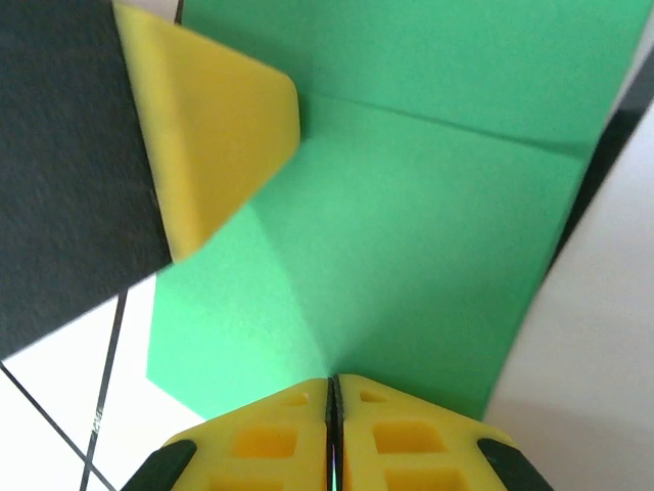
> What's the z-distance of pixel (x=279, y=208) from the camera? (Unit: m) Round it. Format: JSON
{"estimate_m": 0.09}
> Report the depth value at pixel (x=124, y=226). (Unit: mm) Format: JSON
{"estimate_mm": 54}
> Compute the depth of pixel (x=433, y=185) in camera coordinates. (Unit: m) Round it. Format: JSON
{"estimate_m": 0.07}
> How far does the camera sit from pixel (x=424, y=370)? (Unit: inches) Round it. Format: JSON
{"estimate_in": 3}
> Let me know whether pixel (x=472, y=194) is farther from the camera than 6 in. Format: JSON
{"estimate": false}
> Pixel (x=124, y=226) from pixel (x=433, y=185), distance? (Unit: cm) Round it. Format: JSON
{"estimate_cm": 5}
